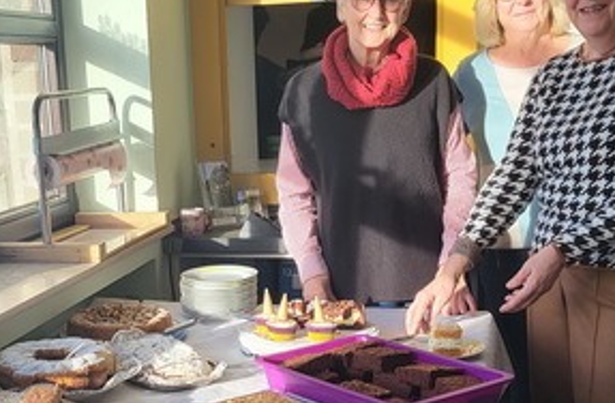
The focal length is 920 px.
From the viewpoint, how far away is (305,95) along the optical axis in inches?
86.8

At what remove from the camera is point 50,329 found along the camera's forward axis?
210cm

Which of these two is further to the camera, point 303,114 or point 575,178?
point 303,114

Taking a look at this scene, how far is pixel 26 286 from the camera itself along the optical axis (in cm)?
198

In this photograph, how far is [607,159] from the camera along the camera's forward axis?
169cm

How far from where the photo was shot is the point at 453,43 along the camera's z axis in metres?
3.23

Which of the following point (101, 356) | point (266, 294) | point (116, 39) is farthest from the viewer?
point (116, 39)

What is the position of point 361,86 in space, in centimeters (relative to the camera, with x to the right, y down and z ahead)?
(12, -26, 213)

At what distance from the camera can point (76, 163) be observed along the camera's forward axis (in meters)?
2.25

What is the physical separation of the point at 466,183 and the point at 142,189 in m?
1.22

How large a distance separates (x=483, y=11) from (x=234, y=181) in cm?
126

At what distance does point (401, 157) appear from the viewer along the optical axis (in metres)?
2.12

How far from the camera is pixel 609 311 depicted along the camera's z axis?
174cm

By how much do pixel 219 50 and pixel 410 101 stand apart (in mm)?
1346

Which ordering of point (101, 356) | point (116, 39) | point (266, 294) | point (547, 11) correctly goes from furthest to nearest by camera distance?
1. point (116, 39)
2. point (547, 11)
3. point (266, 294)
4. point (101, 356)

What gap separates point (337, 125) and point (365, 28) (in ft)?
0.74

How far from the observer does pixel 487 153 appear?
2450mm

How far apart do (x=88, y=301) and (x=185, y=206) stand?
2.92 ft

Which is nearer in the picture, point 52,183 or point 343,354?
point 343,354

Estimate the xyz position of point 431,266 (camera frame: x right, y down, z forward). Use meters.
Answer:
(0.29, 0.15, 2.17)

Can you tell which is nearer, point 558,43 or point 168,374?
point 168,374

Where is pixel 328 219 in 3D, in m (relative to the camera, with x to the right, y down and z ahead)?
(0.05, 0.04, 2.19)

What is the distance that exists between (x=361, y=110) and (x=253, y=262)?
0.99m
